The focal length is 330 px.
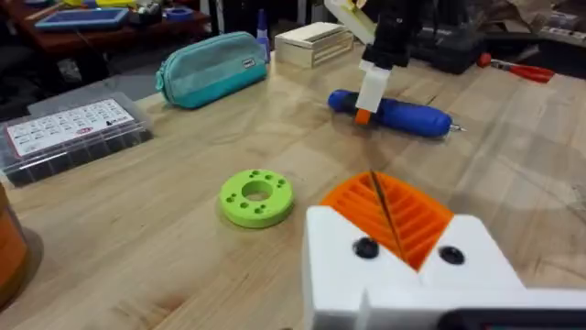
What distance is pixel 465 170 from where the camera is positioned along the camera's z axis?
47.8 centimetres

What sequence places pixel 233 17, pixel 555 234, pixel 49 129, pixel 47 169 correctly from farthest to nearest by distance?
pixel 233 17
pixel 49 129
pixel 47 169
pixel 555 234

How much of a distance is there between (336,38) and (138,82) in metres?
1.058

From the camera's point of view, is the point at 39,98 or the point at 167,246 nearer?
the point at 167,246

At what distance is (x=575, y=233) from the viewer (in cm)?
38.9

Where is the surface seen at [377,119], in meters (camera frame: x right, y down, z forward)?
(0.148, -0.082, 0.565)

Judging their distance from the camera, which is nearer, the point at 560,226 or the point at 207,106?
the point at 560,226

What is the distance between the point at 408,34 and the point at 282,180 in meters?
0.287

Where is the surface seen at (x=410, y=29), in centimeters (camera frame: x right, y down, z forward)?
(17.5, -20.2, 48.6)

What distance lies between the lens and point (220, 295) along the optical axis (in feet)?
1.038

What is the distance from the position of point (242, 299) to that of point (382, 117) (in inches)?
14.81

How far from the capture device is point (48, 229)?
37.7 centimetres

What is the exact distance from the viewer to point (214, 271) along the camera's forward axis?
338 mm

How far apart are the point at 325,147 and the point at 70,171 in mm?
365

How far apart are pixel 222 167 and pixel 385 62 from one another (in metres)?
0.289

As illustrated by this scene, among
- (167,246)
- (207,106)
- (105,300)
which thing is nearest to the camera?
(105,300)

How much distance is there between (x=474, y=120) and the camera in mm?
597

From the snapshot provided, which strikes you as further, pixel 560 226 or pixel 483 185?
pixel 483 185

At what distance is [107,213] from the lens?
15.72 inches

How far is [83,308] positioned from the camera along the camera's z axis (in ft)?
0.996

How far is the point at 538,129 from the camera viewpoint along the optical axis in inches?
22.62

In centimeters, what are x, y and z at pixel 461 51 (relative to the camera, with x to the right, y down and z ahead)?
(37.9, -25.7, 73.6)

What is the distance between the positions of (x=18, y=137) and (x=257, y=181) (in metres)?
0.342
